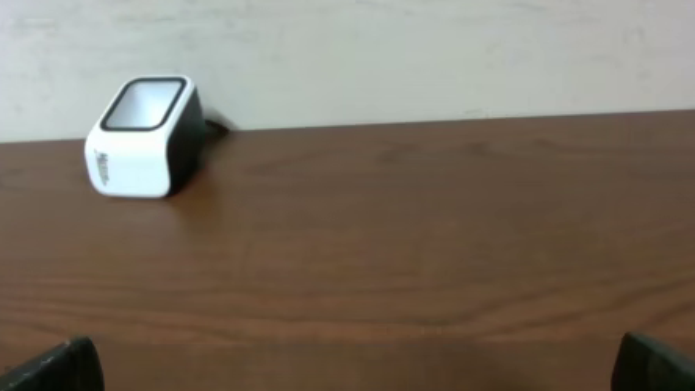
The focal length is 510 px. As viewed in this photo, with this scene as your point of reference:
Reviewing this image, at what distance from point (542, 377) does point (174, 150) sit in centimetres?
36.3

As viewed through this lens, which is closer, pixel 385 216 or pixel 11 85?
pixel 385 216

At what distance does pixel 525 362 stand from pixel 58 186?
1.577ft

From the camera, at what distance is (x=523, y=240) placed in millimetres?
389

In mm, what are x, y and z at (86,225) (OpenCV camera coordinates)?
(-235, 28, 458)

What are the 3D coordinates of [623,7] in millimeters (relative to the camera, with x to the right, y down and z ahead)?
(288, -197, 525)

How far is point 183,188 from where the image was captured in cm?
50.4

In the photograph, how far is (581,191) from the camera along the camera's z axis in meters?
0.440

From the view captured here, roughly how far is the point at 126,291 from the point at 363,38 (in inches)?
13.95

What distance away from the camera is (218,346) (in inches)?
12.71

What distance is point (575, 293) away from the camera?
0.336 meters

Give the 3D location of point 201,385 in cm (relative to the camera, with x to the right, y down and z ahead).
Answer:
(-8.6, 11.2, 29.8)

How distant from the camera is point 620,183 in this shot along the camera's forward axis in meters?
0.445

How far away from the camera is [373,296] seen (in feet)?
1.146

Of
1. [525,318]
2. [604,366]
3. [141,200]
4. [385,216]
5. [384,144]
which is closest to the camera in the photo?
[604,366]

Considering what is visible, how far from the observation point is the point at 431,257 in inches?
15.00

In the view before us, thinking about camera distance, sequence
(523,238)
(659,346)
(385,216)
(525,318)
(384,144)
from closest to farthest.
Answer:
(659,346) → (525,318) → (523,238) → (385,216) → (384,144)

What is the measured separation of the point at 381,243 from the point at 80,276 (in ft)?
0.775

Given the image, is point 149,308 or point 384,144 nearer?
point 149,308

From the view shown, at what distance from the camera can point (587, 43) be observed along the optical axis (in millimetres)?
545

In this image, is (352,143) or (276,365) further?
(352,143)

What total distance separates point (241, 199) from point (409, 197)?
0.510ft

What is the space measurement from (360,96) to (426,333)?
0.343 meters
